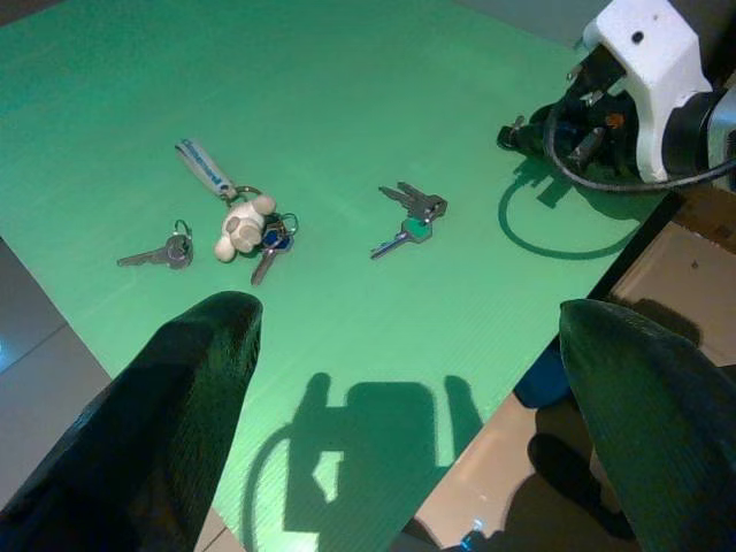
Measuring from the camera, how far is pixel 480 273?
32.2cm

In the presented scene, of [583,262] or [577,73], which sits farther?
[583,262]

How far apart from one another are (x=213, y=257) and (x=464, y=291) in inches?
6.93

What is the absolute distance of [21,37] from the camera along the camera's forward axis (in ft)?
1.539

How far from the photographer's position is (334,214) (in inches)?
13.64

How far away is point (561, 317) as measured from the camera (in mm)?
103

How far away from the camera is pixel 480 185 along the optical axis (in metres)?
0.359

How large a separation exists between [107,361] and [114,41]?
1.160 ft

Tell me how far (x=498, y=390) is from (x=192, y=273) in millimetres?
216

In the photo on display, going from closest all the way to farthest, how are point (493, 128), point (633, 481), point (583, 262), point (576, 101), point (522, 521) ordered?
1. point (633, 481)
2. point (576, 101)
3. point (583, 262)
4. point (493, 128)
5. point (522, 521)

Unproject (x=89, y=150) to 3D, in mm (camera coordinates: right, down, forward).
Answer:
(-237, -109, 383)

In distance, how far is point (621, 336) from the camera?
81 mm

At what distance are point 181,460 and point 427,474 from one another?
21.8cm

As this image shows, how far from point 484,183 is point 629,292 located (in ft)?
2.194

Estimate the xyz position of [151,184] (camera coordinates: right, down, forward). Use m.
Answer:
(-0.174, -0.075, 0.362)

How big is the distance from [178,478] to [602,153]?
0.312m

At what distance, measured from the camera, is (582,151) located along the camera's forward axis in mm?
285

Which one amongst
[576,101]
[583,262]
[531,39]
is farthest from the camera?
[531,39]

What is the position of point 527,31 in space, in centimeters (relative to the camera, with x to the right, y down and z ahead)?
(15.1, -24.5, 45.2)

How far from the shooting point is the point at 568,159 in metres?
0.289

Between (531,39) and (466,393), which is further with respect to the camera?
(531,39)

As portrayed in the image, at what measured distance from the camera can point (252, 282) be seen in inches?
12.45

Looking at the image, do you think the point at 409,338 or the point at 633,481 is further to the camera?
the point at 409,338
